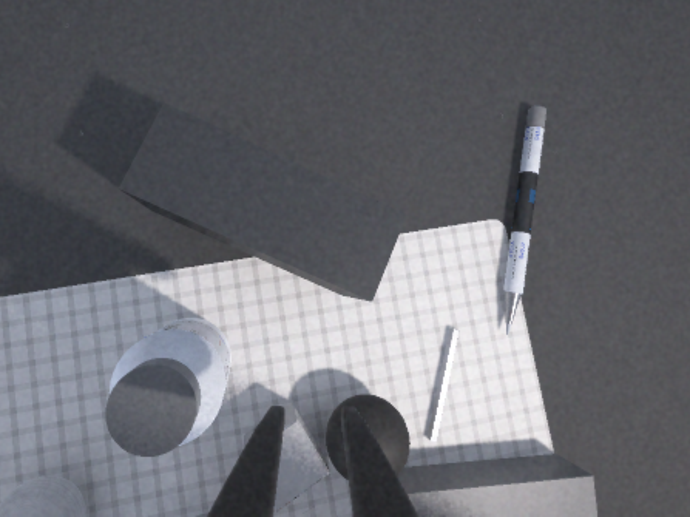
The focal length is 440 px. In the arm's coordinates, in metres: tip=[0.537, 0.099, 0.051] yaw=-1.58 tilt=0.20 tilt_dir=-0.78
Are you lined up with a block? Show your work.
Block: pixel (297, 459)
Where the gripper would land: (287, 359)
Error right in the image: about 0.002 m
Error up in the image: about -0.041 m
Image right, in the arm's axes = (cos(yaw), sin(yaw)) = (cos(-1.58), sin(-1.58)) = (-0.009, -1.000)
Image up, in the arm's axes = (-sin(yaw), cos(yaw)) = (1.000, -0.009)
Move = error right * image right + error up * image up = 0.002 * (-0.009, -1.000) + (-0.041) * (1.000, -0.009) = (-0.041, -0.002) m
New position = tip + move = (0.537, 0.099) + (-0.041, -0.002) = (0.496, 0.097) m
Length of the move = sqrt((-0.041)^2 + (-0.002)^2) = 0.041 m
Lined up (within 0.02 m)? 0.041 >= 0.02, so no
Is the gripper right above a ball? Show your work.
Ball: pixel (380, 425)
Where the gripper would land: (287, 359)
Error right in the image: about 0.041 m
Error up in the image: about -0.025 m
Image right, in the arm's axes = (cos(yaw), sin(yaw)) = (cos(-1.58), sin(-1.58)) = (-0.009, -1.000)
Image up, in the arm's axes = (-sin(yaw), cos(yaw)) = (1.000, -0.009)
Move = error right * image right + error up * image up = 0.041 * (-0.009, -1.000) + (-0.025) * (1.000, -0.009) = (-0.025, -0.041) m
New position = tip + move = (0.537, 0.099) + (-0.025, -0.041) = (0.512, 0.058) m
Length of the move = sqrt((-0.025)^2 + (-0.041)^2) = 0.048 m
Lined up (within 0.02 m)? 0.048 >= 0.02, so no
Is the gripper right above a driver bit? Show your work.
Driver bit: pixel (442, 385)
Where the gripper would land: (287, 359)
Error right in the image: about 0.088 m
Error up in the image: about -0.015 m
Image right, in the arm's axes = (cos(yaw), sin(yaw)) = (cos(-1.58), sin(-1.58)) = (-0.009, -1.000)
Image up, in the arm's axes = (-sin(yaw), cos(yaw)) = (1.000, -0.009)
Move = error right * image right + error up * image up = 0.088 * (-0.009, -1.000) + (-0.015) * (1.000, -0.009) = (-0.016, -0.088) m
New position = tip + move = (0.537, 0.099) + (-0.016, -0.088) = (0.521, 0.011) m
Length of the move = sqrt((-0.016)^2 + (-0.088)^2) = 0.089 m
Lined up (within 0.02 m)? 0.089 >= 0.02, so no
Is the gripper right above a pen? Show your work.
Pen: pixel (524, 212)
Where the gripper would land: (287, 359)
Error right in the image: about 0.141 m
Error up in the image: about 0.085 m
Image right, in the arm's axes = (cos(yaw), sin(yaw)) = (cos(-1.58), sin(-1.58)) = (-0.009, -1.000)
Image up, in the arm's axes = (-sin(yaw), cos(yaw)) = (1.000, -0.009)
Move = error right * image right + error up * image up = 0.141 * (-0.009, -1.000) + 0.085 * (1.000, -0.009) = (0.084, -0.142) m
New position = tip + move = (0.537, 0.099) + (0.084, -0.142) = (0.621, -0.043) m
Length of the move = sqrt(0.084^2 + (-0.142)^2) = 0.165 m
Lined up (within 0.02 m)? 0.165 >= 0.02, so no
